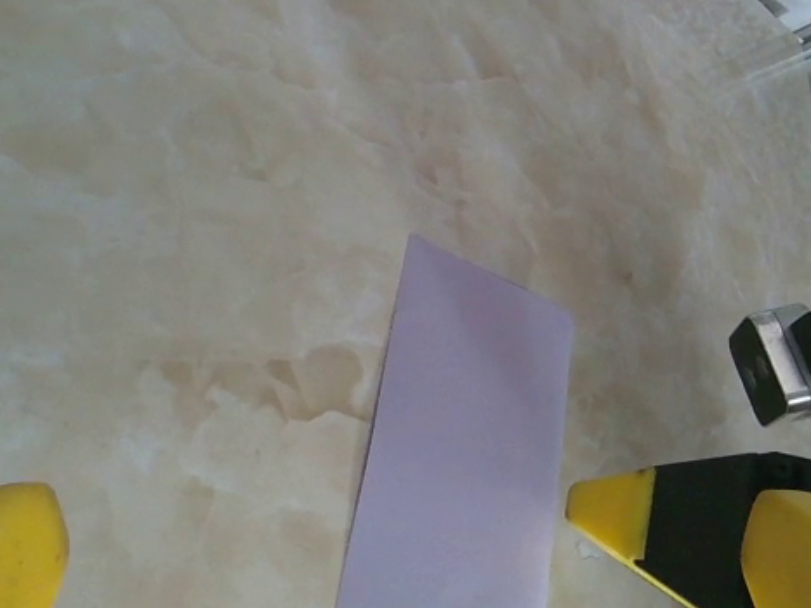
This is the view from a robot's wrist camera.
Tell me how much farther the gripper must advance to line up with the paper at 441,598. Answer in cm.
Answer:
10.6 cm.
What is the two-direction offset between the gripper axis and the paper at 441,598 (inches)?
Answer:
0.6 in to the right, then 5.9 in down.
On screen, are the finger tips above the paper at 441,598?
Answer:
Yes.
